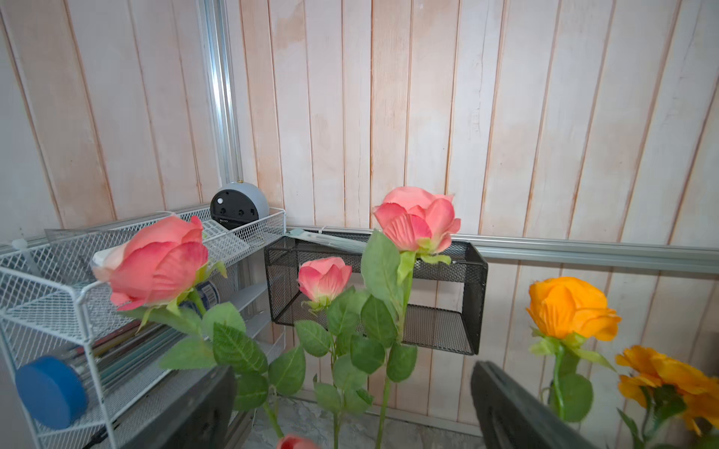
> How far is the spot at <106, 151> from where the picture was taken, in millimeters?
329
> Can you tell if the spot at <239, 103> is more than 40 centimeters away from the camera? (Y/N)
Y
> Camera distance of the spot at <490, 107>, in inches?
16.4
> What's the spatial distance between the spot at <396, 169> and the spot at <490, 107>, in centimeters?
17.7
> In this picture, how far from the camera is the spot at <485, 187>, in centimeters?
44.5
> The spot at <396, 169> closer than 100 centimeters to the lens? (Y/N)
Y
